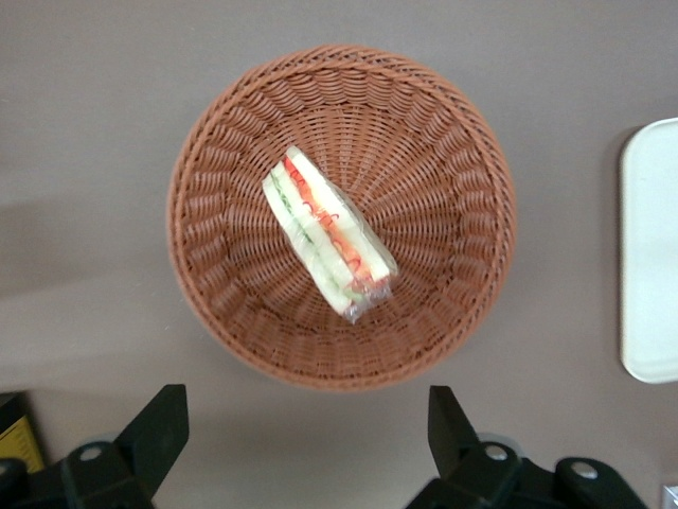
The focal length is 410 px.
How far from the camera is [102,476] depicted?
95 millimetres

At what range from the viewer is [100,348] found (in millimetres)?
434

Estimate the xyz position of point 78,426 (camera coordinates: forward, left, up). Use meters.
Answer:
(0.457, 0.295, -0.187)

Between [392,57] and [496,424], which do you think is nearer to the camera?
[392,57]

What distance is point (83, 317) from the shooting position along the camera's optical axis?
0.425 meters

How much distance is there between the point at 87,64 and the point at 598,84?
0.459 metres

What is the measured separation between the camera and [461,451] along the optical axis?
111 millimetres

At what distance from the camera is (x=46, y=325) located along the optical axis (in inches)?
16.82

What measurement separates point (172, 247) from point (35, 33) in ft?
0.739

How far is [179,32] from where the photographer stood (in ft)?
1.177

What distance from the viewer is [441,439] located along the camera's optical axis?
0.127 m

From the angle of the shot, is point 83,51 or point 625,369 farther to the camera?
point 625,369

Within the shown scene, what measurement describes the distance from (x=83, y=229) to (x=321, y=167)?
24.4 cm

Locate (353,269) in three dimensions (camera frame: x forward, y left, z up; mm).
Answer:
(282, -8, -7)

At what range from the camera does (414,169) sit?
0.372m

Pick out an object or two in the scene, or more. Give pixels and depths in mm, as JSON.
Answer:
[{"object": "sandwich", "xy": [323, 232], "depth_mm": 299}, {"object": "cream tray", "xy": [652, 264], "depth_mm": 407}, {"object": "round reddish-brown basket", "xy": [444, 158], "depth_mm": 370}]

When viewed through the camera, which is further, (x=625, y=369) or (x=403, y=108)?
(x=625, y=369)

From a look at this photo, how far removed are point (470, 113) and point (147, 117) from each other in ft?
0.936
